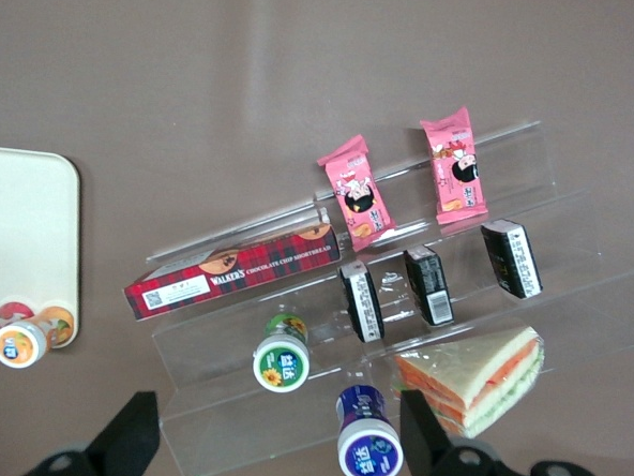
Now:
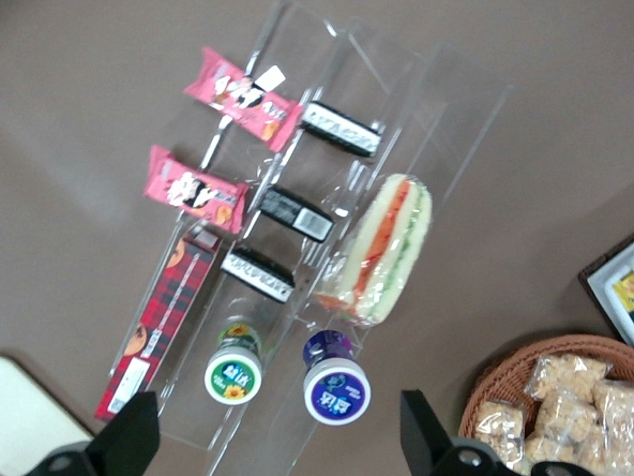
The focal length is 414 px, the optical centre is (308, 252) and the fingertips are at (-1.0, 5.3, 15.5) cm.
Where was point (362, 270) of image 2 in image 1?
[482, 387]
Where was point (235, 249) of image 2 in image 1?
[365, 271]
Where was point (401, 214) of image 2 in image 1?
[521, 364]
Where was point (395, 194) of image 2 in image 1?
[526, 345]
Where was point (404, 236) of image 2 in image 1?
[514, 383]
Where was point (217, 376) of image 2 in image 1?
[273, 355]
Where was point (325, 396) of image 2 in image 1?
[363, 449]
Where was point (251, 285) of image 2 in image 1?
[354, 309]
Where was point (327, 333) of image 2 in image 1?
[376, 393]
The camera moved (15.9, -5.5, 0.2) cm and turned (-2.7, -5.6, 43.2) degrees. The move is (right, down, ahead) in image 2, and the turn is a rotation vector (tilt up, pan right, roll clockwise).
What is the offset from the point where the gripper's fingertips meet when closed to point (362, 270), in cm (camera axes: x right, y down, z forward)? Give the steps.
Same point in image 1: (482, 387)
Lens distortion: small
Corrected for the turn = (482, 387) rotated by (2.7, 5.6, -43.2) degrees = (569, 197)
Disparity in x = 569 - 362 = 207 px
Pixels from centre = 569 - 308 = 261 px
Depth = (focal length × move right - pixels from centre × move ahead) / disparity = (414 × 15.9 - 261 × 0.2) / 207 = (6582.6 - 52.2) / 207 = 6530.4 / 207 = 31.5 cm
Right of the camera = (x - centre x) × depth / focal length = (362 - 308) × 31.5 / 414 = 4.1 cm
Down from the camera = (y - centre y) × depth / focal length = (270 - 252) × 31.5 / 414 = 1.4 cm
From the fingertips = (right, down, depth) - fingertips = (4.1, 1.4, 31.5) - (-1.0, 5.3, 15.5) = (5.1, -3.9, 16.0) cm
Between the fingers? no
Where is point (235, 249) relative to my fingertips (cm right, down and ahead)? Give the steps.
Same point in image 1: (365, 271)
Lens distortion: small
Corrected for the turn = (365, 271) rotated by (2.7, 5.6, -43.2) degrees = (394, 194)
Disparity in x = 394 - 235 = 159 px
Pixels from centre = 394 - 308 = 86 px
Depth = (focal length × move right - pixels from centre × move ahead) / disparity = (414 × 15.9 - 86 × 0.2) / 159 = (6582.6 - 17.2) / 159 = 6565.4 / 159 = 41.3 cm
Right of the camera = (x - centre x) × depth / focal length = (235 - 308) × 41.3 / 414 = -7.3 cm
Down from the camera = (y - centre y) × depth / focal length = (249 - 252) × 41.3 / 414 = -0.3 cm
From the fingertips = (right, down, depth) - fingertips = (-7.3, -0.3, 41.3) - (-1.0, 5.3, 15.5) = (-6.3, -5.6, 25.8) cm
Between the fingers? no
